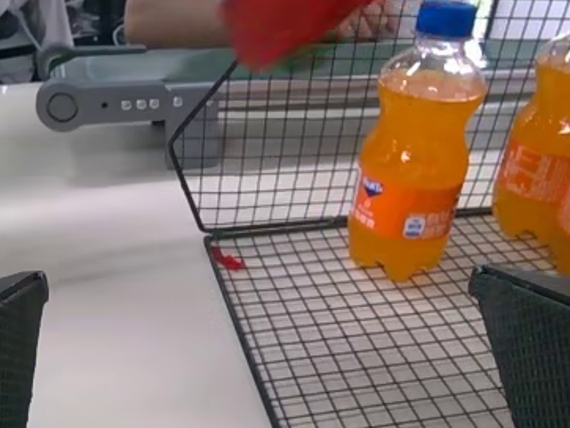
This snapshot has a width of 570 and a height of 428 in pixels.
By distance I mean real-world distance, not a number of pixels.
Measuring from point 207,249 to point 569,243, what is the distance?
21.9 centimetres

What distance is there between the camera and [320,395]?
30.6cm

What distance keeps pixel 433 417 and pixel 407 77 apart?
0.177 m

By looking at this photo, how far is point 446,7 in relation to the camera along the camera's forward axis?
337 millimetres

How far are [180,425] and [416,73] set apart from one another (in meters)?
0.220

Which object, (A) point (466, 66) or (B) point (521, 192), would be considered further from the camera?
(B) point (521, 192)

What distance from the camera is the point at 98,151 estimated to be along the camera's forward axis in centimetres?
52.7

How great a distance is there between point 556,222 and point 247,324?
0.205 meters

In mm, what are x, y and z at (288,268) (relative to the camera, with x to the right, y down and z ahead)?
(2, 34, 400)

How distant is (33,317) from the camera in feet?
0.280

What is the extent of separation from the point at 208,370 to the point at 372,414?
0.083m

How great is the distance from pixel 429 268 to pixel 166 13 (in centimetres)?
62.6

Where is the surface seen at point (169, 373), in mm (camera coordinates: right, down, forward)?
(-58, 81, 307)

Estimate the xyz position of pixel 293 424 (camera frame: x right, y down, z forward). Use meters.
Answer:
(0.004, 0.098, 0.287)

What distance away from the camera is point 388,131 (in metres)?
0.361

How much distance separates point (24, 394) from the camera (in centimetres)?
8.1

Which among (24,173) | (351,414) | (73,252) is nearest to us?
(351,414)

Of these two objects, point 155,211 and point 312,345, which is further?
point 155,211

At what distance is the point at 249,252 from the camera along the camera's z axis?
0.411 m

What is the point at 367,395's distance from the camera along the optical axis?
310 millimetres

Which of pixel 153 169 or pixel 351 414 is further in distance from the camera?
pixel 153 169

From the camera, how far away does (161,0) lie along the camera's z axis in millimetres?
879

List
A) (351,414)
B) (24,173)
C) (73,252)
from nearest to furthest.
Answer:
(351,414), (73,252), (24,173)
